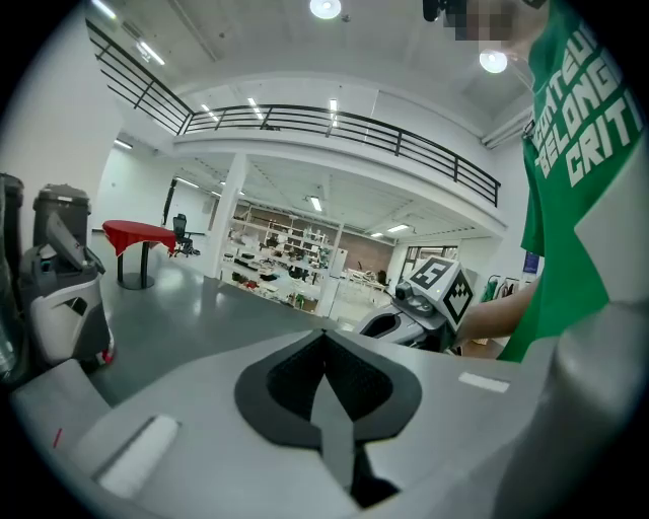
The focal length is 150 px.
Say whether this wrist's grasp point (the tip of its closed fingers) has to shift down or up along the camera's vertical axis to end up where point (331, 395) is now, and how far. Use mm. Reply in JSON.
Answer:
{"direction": "down", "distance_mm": 1050}

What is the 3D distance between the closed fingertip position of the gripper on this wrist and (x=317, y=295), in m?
2.559

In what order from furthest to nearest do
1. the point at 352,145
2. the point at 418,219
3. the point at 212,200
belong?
1. the point at 212,200
2. the point at 418,219
3. the point at 352,145

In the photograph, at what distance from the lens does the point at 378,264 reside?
7.141 meters

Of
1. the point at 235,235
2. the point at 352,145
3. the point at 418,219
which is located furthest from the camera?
the point at 418,219

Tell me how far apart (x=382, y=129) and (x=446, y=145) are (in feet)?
5.208

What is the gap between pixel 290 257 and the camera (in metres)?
2.543

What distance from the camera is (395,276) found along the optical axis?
671.6cm

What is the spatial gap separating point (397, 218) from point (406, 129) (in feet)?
7.451

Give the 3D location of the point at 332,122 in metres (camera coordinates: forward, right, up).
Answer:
(2.254, 0.149, 2.537)

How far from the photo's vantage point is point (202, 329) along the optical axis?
48.21 inches

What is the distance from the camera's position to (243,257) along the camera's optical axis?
2.795 meters

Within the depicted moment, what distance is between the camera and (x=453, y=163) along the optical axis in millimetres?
2230

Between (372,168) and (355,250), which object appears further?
(355,250)

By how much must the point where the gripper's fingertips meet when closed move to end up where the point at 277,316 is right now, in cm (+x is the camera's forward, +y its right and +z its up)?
(192.3, -66.3, -75.0)

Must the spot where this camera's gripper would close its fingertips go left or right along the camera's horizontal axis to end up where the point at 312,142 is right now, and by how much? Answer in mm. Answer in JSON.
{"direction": "left", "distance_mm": 184}

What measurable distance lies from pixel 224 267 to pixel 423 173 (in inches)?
150.69

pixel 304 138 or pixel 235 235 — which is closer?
pixel 304 138

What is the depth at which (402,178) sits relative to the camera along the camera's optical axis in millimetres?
2128

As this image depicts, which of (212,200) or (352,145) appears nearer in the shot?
(352,145)

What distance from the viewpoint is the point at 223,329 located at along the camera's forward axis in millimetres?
1366

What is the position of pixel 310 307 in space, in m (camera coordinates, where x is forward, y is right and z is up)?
(2.552, -0.226, -0.822)

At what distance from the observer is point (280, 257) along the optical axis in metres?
2.435

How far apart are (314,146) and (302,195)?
2759 mm

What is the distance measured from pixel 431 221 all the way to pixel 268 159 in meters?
4.321

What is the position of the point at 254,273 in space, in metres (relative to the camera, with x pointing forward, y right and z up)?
(2.588, -1.247, -0.239)

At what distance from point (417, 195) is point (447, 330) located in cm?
269.4
